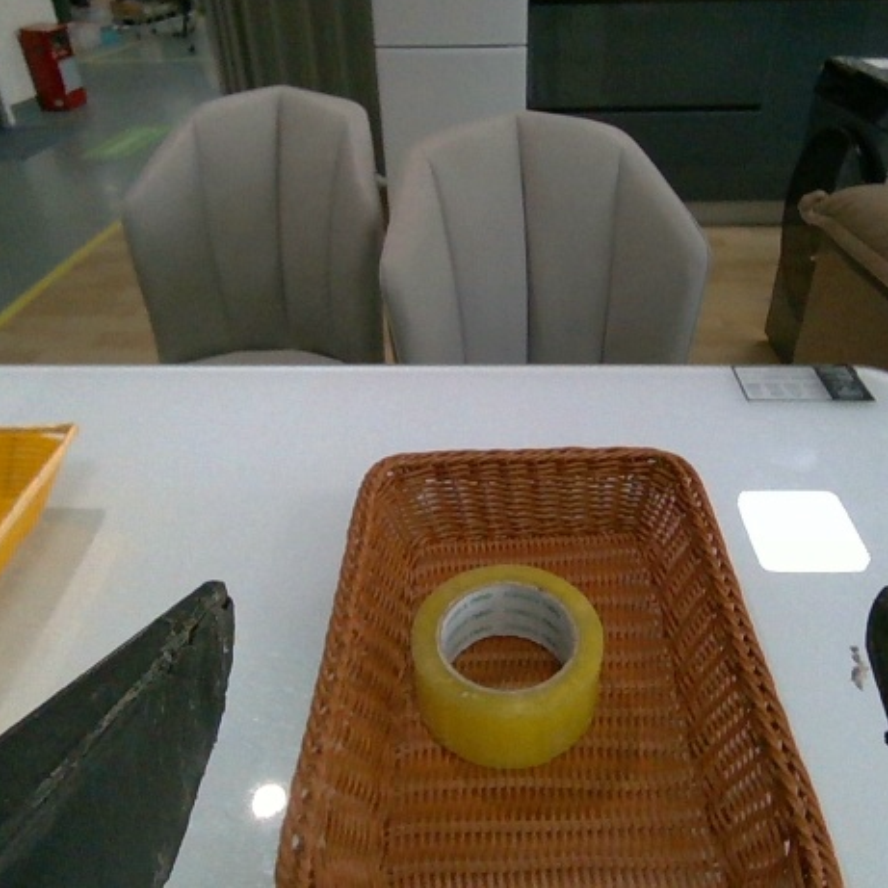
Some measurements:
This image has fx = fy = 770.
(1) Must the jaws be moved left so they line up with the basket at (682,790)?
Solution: No.
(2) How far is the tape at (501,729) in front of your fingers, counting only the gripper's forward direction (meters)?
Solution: Around 0.198m.
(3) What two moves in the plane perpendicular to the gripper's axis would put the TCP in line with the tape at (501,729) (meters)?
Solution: Left: 0.001m and down: 0.270m.
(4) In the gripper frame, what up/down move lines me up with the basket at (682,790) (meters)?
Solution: Down: 0.310m.
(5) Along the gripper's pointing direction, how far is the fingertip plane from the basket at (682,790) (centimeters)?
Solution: Around 19.0cm.
